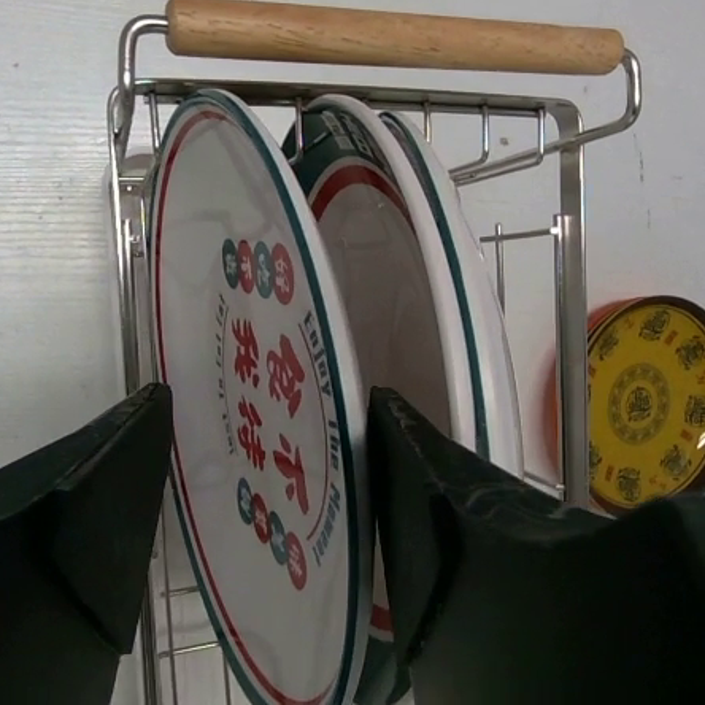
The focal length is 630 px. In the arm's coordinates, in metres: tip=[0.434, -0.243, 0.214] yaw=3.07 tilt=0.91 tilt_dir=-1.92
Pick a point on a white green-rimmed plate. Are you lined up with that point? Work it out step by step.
White green-rimmed plate: pixel (226, 288)
Going straight down, the gripper lands at: (191, 365)
Gap right in the picture ≈ 0.007 m
Gap up in the picture ≈ 0.030 m
Picture right, in the arm's axes = (cos(yaw), sin(yaw)) = (cos(3.07), sin(3.07)) = (-0.997, 0.072)
Picture up, in the arm's axes = (-sin(yaw), cos(yaw)) = (-0.072, -0.997)
Move = gap right × picture right + gap up × picture up = 0.007 × (-0.997, 0.072) + 0.030 × (-0.072, -0.997) = (-0.009, -0.029) m
New position = tip + move = (0.434, -0.243) + (-0.009, -0.029) = (0.425, -0.272) m
Length of the move = √((-0.009)² + (-0.029)²) = 0.030 m
Lined up (within 0.02 m)? 0.030 ≥ 0.02, so no
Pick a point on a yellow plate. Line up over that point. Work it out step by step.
Yellow plate: pixel (662, 370)
Going straight down, the gripper lands at: (191, 365)
Gap right in the picture ≈ 0.335 m
Gap up in the picture ≈ -0.020 m
Picture right, in the arm's axes = (cos(yaw), sin(yaw)) = (cos(3.07), sin(3.07)) = (-0.997, 0.072)
Picture up, in the arm's axes = (-sin(yaw), cos(yaw)) = (-0.072, -0.997)
Move = gap right × picture right + gap up × picture up = 0.335 × (-0.997, 0.072) + (-0.020) × (-0.072, -0.997) = (-0.333, 0.044) m
New position = tip + move = (0.434, -0.243) + (-0.333, 0.044) = (0.101, -0.199) m
Length of the move = √((-0.333)² + 0.044²) = 0.336 m
Lined up already (within 0.02 m)? 0.336 ≥ 0.02, so no
